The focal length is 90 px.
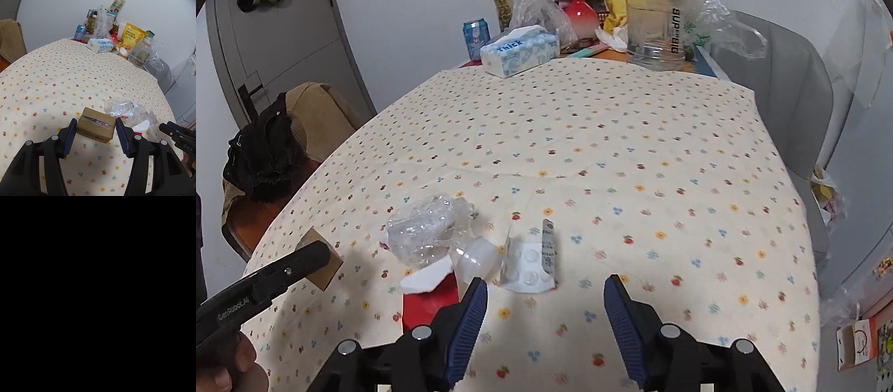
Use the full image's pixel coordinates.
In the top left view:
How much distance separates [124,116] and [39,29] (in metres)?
1.35

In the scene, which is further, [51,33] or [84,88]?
[51,33]

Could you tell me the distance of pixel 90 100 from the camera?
0.690 feet

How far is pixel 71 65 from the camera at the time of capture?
0.28m

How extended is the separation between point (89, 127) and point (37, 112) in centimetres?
10.5

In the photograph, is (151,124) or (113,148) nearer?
(113,148)

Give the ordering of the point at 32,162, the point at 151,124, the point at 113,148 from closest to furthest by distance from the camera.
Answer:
the point at 32,162
the point at 113,148
the point at 151,124

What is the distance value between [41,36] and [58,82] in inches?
45.86

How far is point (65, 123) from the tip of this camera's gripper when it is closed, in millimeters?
57

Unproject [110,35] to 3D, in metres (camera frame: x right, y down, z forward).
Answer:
(0.098, -0.469, 0.578)

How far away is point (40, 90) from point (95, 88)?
0.14 metres

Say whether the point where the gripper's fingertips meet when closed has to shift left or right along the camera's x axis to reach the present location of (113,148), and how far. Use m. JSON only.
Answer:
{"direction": "right", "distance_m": 0.032}

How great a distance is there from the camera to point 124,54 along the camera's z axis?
633mm

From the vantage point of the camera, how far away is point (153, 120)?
191mm

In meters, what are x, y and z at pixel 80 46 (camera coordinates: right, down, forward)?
(-0.100, -0.293, 0.458)

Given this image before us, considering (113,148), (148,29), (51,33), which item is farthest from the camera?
(51,33)

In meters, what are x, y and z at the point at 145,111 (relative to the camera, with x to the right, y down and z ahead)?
(0.113, 0.032, 0.199)

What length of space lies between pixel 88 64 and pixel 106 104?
0.595 ft

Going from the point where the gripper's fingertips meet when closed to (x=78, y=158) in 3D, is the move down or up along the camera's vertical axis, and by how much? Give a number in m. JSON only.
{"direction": "down", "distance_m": 0.060}

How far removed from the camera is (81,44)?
1.572 feet

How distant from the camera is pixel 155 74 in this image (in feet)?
2.98

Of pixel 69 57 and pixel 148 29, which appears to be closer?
pixel 69 57

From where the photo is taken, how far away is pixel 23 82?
0.17m

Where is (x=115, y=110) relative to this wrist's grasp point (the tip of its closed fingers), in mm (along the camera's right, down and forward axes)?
(37, -8, 44)

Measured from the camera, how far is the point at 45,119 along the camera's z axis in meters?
0.14

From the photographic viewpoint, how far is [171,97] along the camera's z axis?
105.0cm

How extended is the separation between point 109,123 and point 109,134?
14 mm
